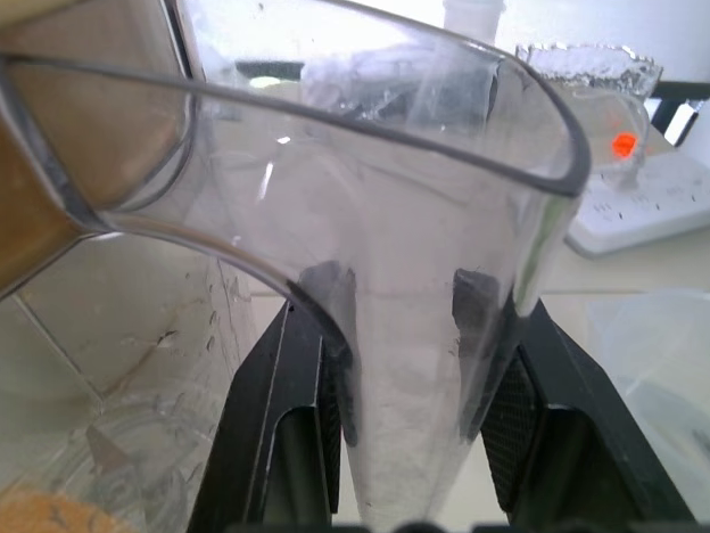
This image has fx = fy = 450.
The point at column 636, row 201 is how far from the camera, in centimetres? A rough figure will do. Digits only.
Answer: 40
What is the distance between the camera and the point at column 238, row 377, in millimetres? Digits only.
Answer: 65
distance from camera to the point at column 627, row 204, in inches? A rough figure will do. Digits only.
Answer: 16
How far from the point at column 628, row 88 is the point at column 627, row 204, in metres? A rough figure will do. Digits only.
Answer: 0.17
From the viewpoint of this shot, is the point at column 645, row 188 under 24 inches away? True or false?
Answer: true
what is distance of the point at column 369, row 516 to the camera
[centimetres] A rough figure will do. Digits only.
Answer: 10
